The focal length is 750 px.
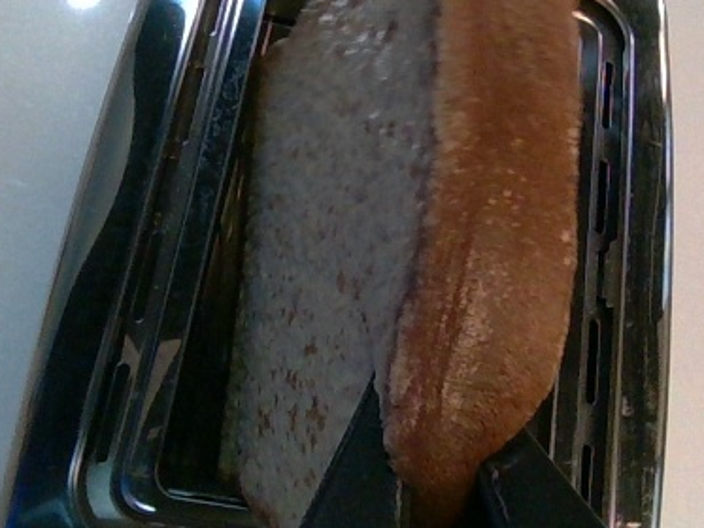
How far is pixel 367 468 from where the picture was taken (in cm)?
7.8

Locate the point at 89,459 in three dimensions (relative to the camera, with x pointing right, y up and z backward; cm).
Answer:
(-5.5, -4.1, -16.2)

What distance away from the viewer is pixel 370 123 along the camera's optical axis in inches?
4.39

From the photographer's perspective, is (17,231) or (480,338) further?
(17,231)

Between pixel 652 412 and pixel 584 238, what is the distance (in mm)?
48

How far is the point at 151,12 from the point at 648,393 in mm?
160

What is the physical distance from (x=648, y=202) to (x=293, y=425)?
121mm

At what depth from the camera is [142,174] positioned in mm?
178

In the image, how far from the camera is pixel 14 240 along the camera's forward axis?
0.35 metres

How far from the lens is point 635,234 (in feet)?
0.66

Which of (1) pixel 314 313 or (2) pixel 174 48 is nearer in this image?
(1) pixel 314 313

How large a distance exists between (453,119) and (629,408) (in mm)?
129

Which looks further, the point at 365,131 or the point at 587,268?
the point at 587,268

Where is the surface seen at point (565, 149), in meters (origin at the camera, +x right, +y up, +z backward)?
(0.025, 0.013, -0.086)

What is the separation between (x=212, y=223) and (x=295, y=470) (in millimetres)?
69

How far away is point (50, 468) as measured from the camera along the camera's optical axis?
0.16 metres

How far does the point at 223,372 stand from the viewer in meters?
0.18

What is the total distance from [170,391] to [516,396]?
109 mm

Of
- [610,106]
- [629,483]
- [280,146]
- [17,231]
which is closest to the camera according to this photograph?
[280,146]

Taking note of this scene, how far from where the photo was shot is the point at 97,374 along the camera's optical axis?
16.6 centimetres

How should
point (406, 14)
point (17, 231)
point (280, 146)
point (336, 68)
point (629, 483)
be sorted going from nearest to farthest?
point (406, 14)
point (336, 68)
point (280, 146)
point (629, 483)
point (17, 231)

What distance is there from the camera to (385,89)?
4.17 inches

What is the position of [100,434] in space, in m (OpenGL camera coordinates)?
(-0.054, -0.036, -0.164)
